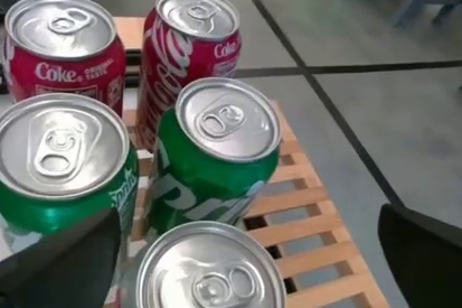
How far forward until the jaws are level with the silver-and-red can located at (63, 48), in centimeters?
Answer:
9.3 cm.
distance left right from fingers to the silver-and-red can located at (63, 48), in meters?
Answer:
0.086 m left.
